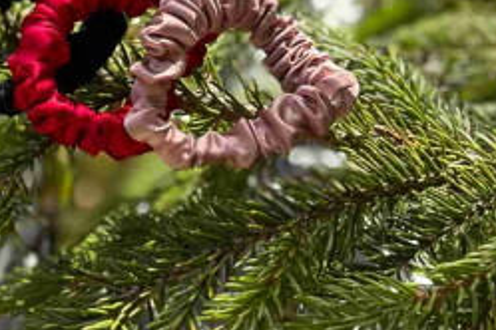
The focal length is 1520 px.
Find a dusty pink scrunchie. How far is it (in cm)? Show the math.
Position in the image: (281, 60)
Edge pixels: (144, 58), (355, 100)
Size in pixels = sqrt((355 - 144)**2 + (100 - 58)**2) = 215 px
True size ~ 6.1 cm
Distance = focal length * true size / size in pixels = 1520 * 6.1 / 215 = 43.1 cm
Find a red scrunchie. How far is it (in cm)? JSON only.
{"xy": [56, 52], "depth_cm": 44.4}
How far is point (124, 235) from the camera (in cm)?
44.8
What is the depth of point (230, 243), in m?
0.427
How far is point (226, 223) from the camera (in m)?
0.430
